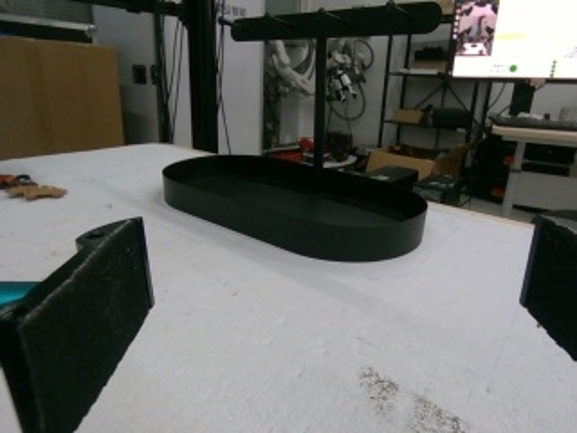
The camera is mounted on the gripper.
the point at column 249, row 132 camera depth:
293 centimeters
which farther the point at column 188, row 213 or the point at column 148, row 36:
the point at column 148, row 36
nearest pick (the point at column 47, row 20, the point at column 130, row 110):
the point at column 47, row 20
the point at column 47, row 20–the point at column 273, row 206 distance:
233 centimeters
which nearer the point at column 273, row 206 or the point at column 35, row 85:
the point at column 273, row 206
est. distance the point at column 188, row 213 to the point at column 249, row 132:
263 centimeters
